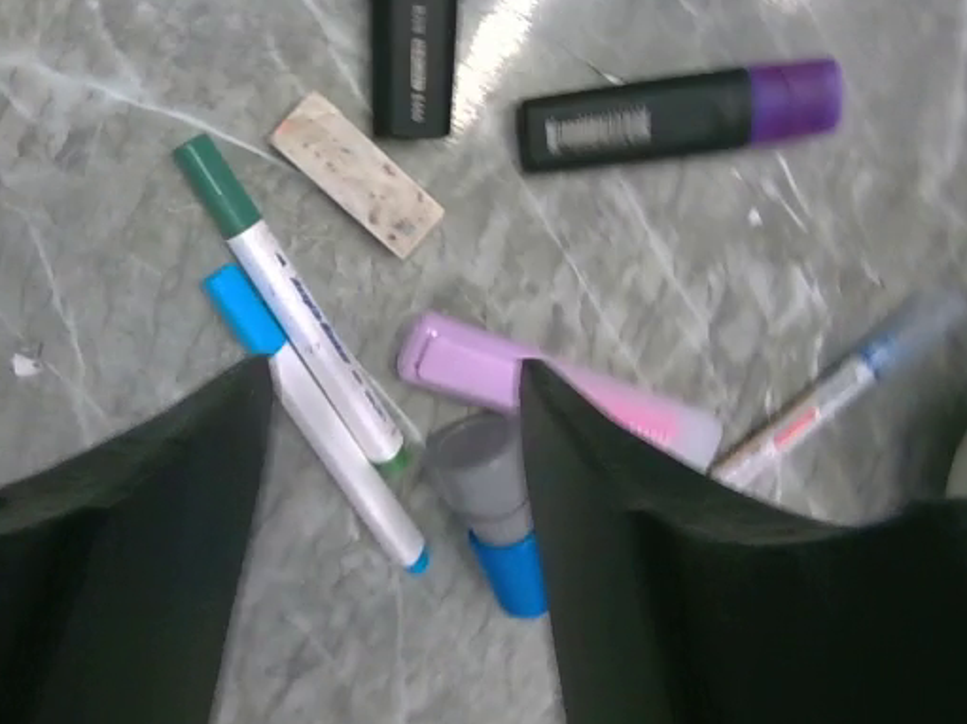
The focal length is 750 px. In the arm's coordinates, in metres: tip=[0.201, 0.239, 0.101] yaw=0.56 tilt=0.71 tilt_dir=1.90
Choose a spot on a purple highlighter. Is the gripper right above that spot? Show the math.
Purple highlighter: at (763, 104)
Spot straight below the gripper: (348, 286)
Error right in the image ≈ 0.130 m
Error up in the image ≈ 0.058 m
Image right, in the arm's axes = (cos(yaw), sin(yaw)) = (cos(0.56), sin(0.56)) = (0.847, 0.531)
Image up, in the arm's axes = (-sin(yaw), cos(yaw)) = (-0.531, 0.847)
Move = error right * image right + error up * image up = 0.130 * (0.847, 0.531) + 0.058 * (-0.531, 0.847) = (0.079, 0.118) m
Target = tip + move = (0.201, 0.239) + (0.079, 0.118) = (0.280, 0.357) m
Length of the move = sqrt(0.079^2 + 0.118^2) = 0.142 m
Lined up (within 0.02 m)? 0.142 >= 0.02, so no
